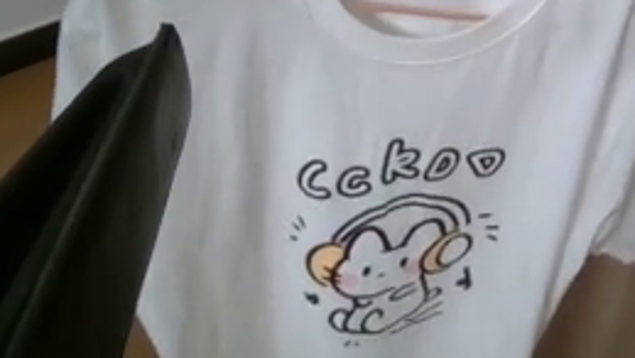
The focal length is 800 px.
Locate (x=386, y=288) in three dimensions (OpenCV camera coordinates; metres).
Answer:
(0.068, 0.102, 0.767)

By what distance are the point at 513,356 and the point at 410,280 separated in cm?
15.9

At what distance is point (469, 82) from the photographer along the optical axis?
620mm

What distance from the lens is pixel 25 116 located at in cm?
196.5

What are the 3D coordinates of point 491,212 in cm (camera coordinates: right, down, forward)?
(16.3, 3.1, 73.2)

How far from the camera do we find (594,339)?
1.065 m

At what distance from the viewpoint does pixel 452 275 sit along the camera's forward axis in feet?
2.560

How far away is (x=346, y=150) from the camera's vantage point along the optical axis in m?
0.648

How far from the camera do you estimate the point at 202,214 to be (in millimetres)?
651

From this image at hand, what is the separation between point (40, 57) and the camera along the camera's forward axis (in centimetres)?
208.4

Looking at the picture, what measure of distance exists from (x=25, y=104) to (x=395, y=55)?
5.279ft

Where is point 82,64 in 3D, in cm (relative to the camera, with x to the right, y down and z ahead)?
(-15.4, -7.7, 55.0)

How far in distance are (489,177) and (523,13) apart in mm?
171

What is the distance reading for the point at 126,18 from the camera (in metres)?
0.531

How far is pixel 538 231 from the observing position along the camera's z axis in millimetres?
746
